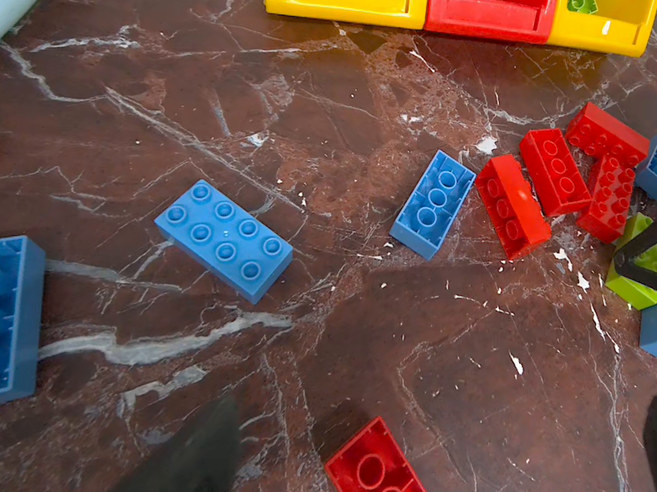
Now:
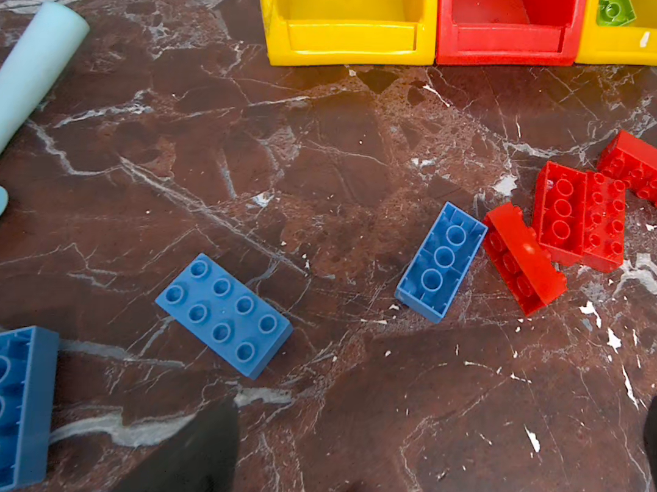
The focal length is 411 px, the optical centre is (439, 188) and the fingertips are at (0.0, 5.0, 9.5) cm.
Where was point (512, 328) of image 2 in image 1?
[495, 268]
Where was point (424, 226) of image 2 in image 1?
[414, 175]
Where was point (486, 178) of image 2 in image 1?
[469, 138]
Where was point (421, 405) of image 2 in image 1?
[415, 332]
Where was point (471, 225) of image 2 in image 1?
[460, 173]
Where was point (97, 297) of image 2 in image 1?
[85, 221]
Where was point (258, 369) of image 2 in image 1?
[261, 291]
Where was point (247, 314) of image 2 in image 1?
[252, 237]
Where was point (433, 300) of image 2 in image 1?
[429, 235]
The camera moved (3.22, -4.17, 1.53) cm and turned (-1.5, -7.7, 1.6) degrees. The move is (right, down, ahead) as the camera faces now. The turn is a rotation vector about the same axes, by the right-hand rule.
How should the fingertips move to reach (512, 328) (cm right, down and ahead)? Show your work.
In image 1: (495, 268)
Lens distortion: small
Without the rotation = (495, 268) rotated by (1.5, 7.7, -1.6) degrees = (554, 257)
Parallax in y = 257 − 328 = -71 px
Pixels from centre = 257 − 188 = 69 px
Depth = (focal length × move down − pixels from centre × move ahead) / parallax = (411 × (-4.17) − 69 × 1.53) / (-71) = (-1713.87 − 105.57) / (-71) = -1819.44 / (-71) = 25.6 cm
Right of the camera ≈ 4.5 cm
Down from the camera ≈ 8.2 cm
From the fingertips = (right, down, depth) − fingertips = (4.5, 8.2, 25.6) − (0.0, 5.0, 9.5) = (4.5, 3.2, 16.1) cm
Is that point where the fingertips would close? no
